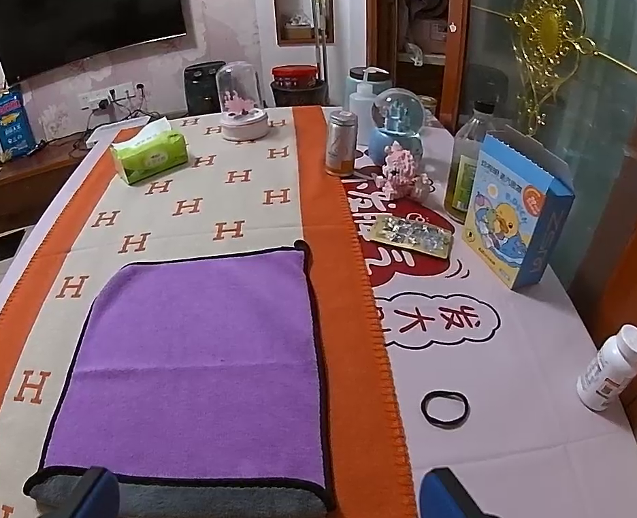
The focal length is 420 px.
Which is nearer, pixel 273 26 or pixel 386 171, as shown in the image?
pixel 386 171

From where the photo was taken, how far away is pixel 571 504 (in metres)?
0.303

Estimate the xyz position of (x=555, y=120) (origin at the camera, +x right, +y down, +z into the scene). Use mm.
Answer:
(398, -254, 597)

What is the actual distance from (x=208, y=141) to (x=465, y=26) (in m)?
0.647

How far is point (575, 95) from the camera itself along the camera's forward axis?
533 mm

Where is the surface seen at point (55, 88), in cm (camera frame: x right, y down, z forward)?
(-146.7, -111.4, 196.4)

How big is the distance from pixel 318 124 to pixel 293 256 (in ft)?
1.717

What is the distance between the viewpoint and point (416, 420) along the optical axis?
37.9 centimetres

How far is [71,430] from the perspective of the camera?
13.69 inches

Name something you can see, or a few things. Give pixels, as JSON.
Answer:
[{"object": "black hair band", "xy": [444, 409]}]

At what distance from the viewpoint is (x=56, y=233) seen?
0.643 meters

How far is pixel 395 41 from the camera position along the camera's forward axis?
1.571m

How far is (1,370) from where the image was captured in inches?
16.07

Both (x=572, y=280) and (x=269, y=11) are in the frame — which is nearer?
(x=572, y=280)

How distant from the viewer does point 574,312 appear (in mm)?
510

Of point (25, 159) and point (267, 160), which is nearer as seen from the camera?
point (267, 160)

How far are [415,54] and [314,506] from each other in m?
1.759

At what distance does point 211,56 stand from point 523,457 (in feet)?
7.506
